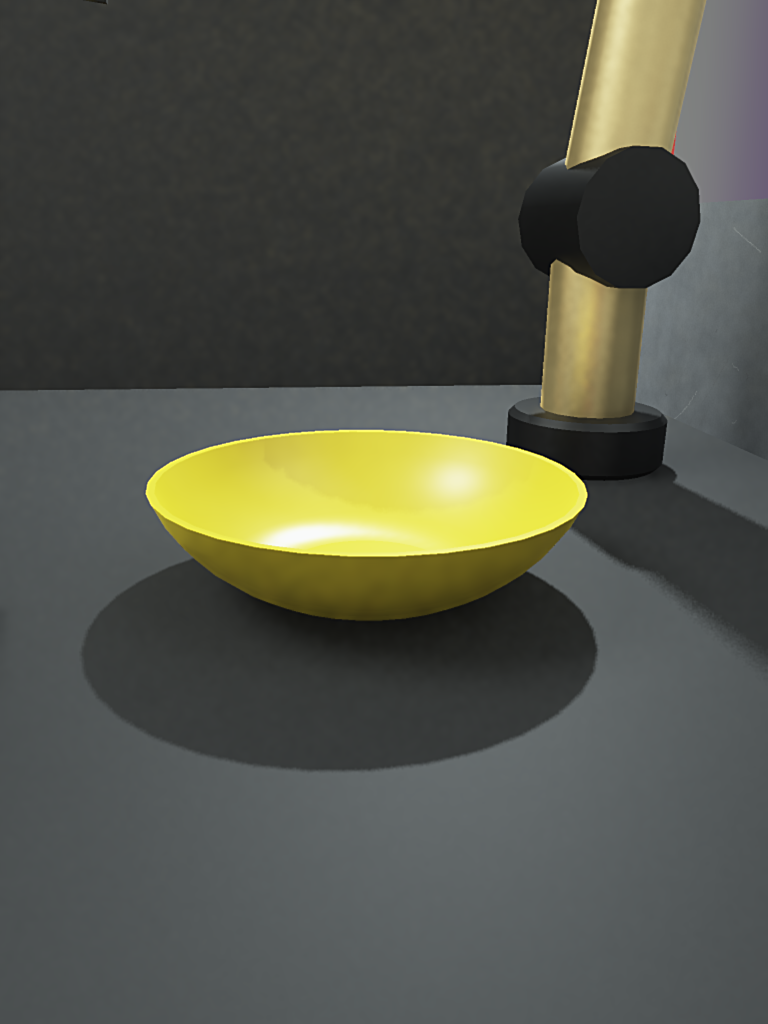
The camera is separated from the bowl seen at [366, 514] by 410 millimetres.
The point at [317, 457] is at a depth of 420 millimetres.
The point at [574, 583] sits 359 millimetres from the camera.
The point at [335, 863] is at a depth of 197 millimetres.
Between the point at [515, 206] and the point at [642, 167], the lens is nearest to the point at [642, 167].
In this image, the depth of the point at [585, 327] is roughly 501 millimetres.
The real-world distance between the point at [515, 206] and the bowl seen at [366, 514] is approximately 533 millimetres.
